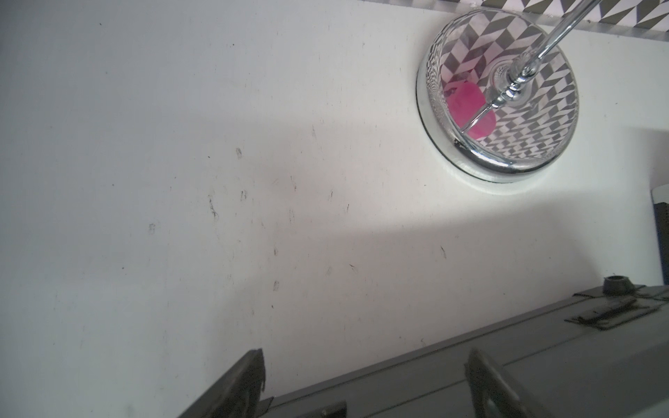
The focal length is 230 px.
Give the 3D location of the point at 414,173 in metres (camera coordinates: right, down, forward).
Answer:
(0.061, -0.033, 0.203)

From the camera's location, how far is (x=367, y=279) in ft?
0.592

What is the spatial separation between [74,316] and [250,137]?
0.158 meters

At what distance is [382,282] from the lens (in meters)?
0.182

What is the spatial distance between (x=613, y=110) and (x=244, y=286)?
398 millimetres

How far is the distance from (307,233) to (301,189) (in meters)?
0.033

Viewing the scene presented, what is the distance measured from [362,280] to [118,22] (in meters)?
0.273

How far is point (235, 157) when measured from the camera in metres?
0.182

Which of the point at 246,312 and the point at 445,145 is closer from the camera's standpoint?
the point at 246,312

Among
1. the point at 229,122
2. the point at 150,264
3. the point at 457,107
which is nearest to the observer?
the point at 150,264

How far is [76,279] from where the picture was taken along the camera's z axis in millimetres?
153

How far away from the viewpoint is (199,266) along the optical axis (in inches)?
6.46

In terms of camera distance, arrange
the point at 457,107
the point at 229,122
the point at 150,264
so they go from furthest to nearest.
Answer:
the point at 457,107, the point at 229,122, the point at 150,264

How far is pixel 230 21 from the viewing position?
0.202 metres

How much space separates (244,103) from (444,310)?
8.80 inches

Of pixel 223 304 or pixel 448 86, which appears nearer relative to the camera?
pixel 223 304

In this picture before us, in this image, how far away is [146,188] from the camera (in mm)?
169

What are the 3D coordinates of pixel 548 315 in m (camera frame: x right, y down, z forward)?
(0.162, 0.075, 0.185)

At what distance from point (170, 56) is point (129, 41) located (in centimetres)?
3.2

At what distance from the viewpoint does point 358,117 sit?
0.668 ft

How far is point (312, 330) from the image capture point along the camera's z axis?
16.8 cm

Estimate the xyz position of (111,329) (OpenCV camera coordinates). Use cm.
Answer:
(-15.0, 7.0, 15.1)

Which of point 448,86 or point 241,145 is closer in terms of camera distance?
point 241,145
